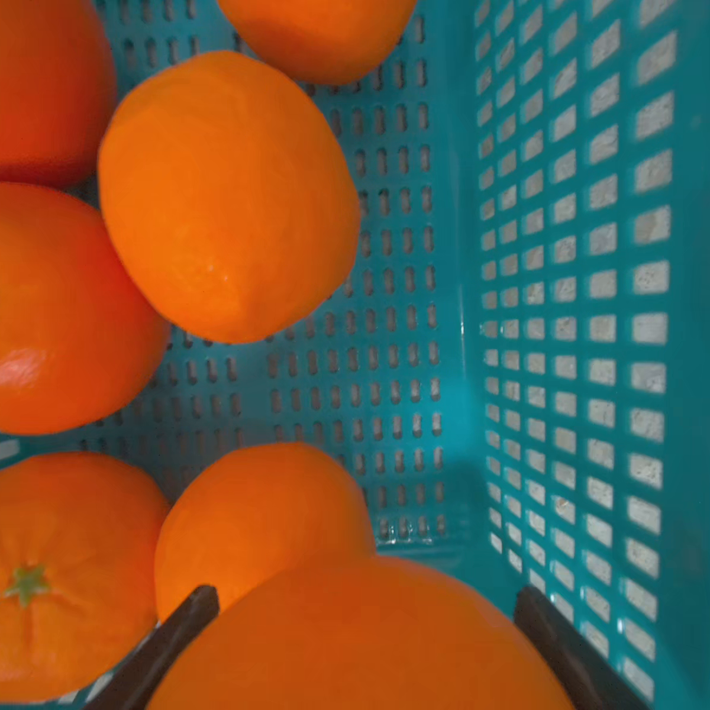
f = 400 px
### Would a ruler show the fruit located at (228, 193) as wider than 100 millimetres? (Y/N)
N.

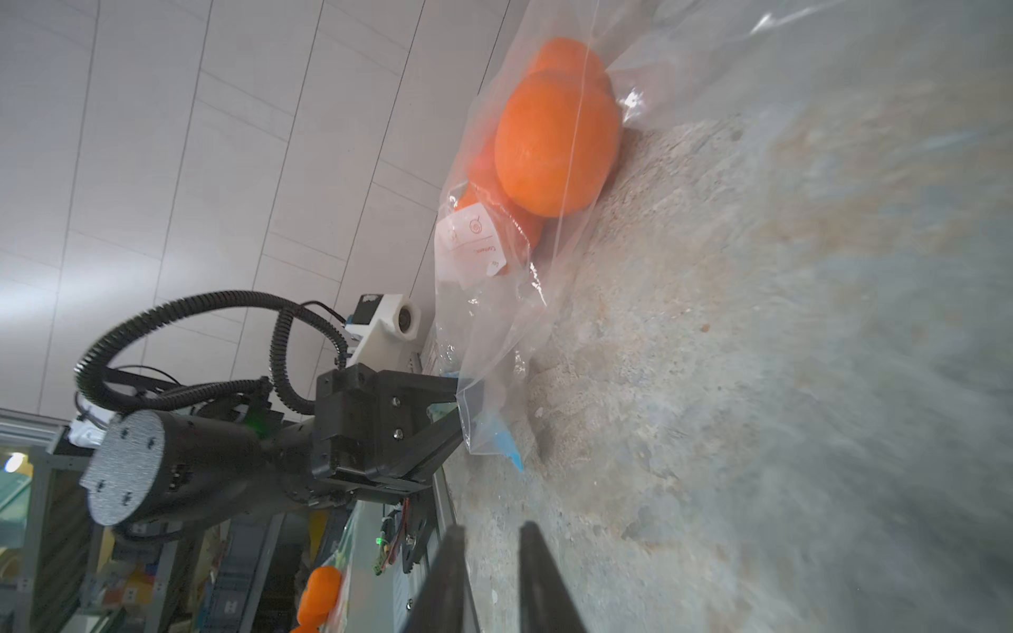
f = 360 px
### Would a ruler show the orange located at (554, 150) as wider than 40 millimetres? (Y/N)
Y.

